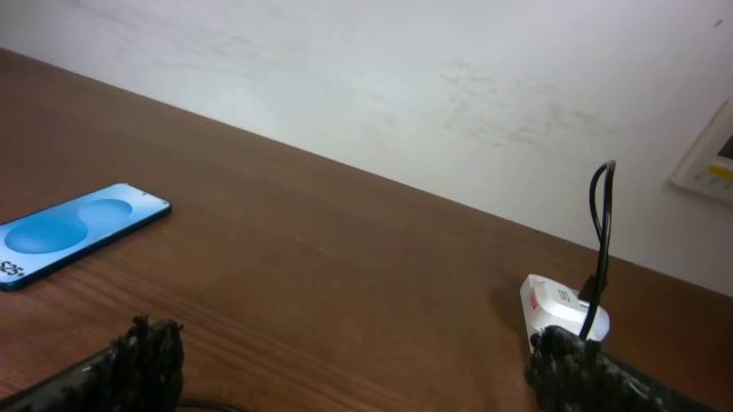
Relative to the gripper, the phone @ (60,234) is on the left.
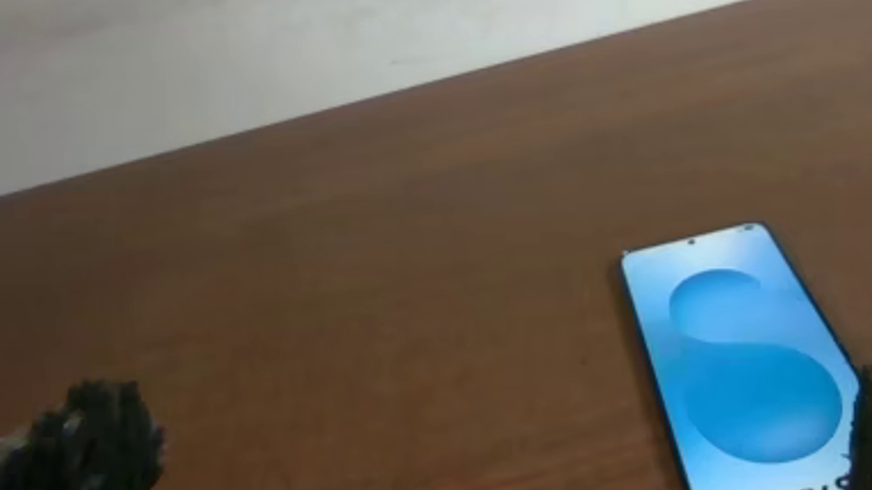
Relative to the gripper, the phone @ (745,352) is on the right.
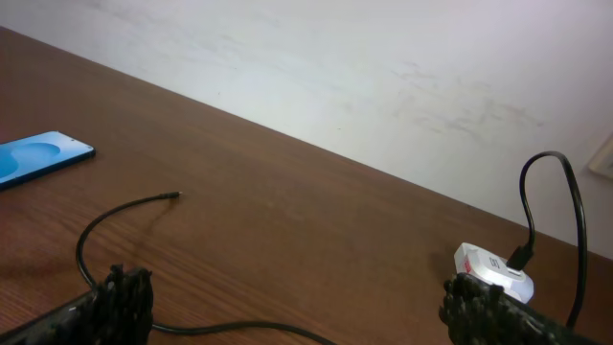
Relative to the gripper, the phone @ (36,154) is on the left.
